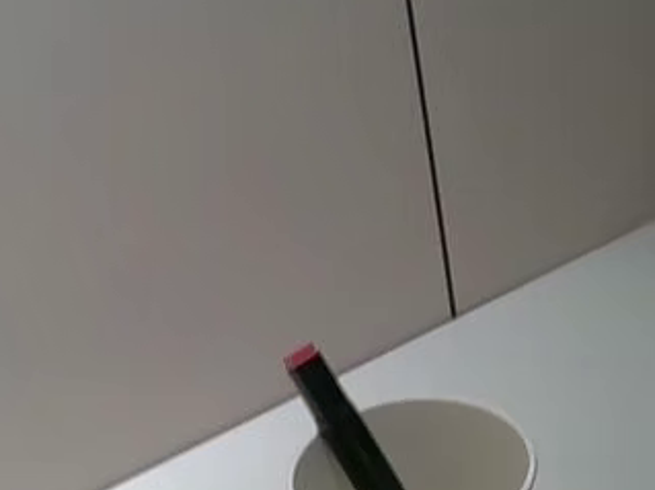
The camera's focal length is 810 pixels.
As far as I can tell, the spot at (612, 331) is 55.8 cm from the camera.
As far as I can tell, the spot at (374, 370) is 56.8 cm from the camera.
As far as I can tell, the spot at (442, 175) is 58.1 cm from the camera.
As far as I can tell, the spot at (235, 404) is 53.3 cm from the camera.
